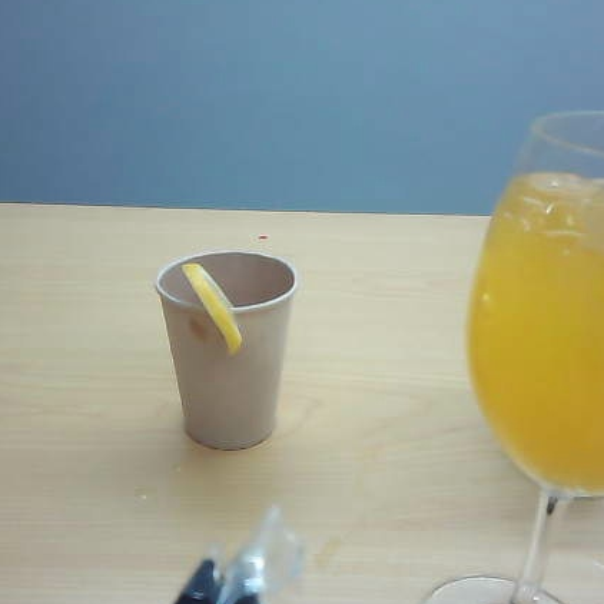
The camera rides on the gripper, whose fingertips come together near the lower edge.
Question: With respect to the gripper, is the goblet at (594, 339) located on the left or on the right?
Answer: Right

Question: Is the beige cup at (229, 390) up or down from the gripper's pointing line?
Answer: Down

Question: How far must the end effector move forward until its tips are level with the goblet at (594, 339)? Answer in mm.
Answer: 69 mm

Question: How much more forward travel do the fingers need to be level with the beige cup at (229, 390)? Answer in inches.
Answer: 8.3 in

